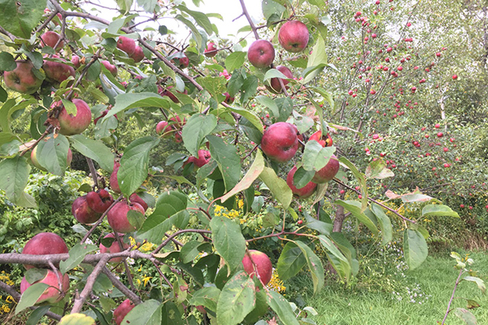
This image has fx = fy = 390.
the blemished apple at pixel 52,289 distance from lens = 59.7 centimeters
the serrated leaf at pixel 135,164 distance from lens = 53.8 centimeters
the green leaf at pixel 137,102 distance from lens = 50.6 centimeters
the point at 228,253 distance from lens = 47.7 centimeters
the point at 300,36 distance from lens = 74.3 centimeters
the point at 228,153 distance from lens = 54.4 centimeters
